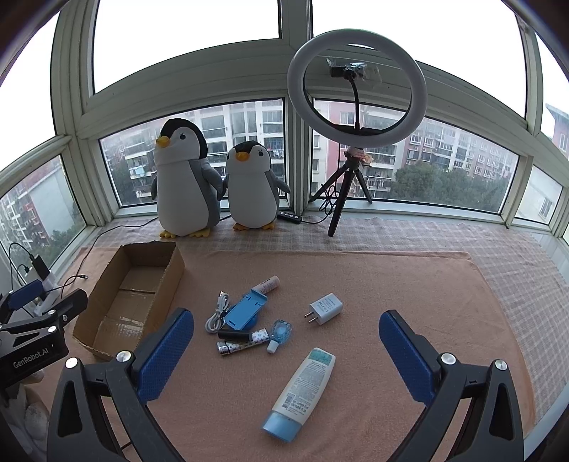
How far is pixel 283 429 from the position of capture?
0.19m

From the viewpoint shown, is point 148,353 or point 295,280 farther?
point 295,280

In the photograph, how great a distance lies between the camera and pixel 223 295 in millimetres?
366

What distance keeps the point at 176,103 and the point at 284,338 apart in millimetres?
571

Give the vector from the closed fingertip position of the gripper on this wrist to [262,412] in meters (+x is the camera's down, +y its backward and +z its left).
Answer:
(0.185, -0.103, 0.033)

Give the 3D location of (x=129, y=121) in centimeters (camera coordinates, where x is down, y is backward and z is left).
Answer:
(-36.1, -43.4, 44.9)

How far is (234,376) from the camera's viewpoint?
0.27 metres

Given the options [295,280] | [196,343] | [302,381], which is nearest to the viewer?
[302,381]

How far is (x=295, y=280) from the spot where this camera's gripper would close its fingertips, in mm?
291

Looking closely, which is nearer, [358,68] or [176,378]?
[176,378]

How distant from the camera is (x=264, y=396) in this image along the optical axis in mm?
252

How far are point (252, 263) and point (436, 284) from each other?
40.3 centimetres

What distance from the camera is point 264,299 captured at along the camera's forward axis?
36.3 centimetres

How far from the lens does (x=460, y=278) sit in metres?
0.39

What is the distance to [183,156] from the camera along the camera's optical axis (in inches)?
17.05

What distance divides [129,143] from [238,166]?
42.7cm

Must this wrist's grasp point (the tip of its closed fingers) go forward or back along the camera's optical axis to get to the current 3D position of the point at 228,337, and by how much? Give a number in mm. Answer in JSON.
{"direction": "forward", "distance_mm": 176}

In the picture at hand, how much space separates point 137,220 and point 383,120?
81.3 centimetres

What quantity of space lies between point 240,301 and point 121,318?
0.843 feet

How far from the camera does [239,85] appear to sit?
38.2 cm

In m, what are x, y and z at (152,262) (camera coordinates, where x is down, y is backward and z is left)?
(0.035, -0.438, 0.307)

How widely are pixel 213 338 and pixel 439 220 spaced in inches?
28.04

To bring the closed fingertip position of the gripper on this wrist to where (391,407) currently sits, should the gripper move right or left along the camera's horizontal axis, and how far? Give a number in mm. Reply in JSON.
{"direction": "right", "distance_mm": 146}

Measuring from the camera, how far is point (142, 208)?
0.65 meters

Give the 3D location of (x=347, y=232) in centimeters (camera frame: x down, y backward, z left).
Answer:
(-3.6, -53.6, -15.6)

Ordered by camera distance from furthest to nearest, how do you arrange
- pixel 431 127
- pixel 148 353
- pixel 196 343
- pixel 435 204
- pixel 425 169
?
pixel 435 204 → pixel 425 169 → pixel 431 127 → pixel 196 343 → pixel 148 353
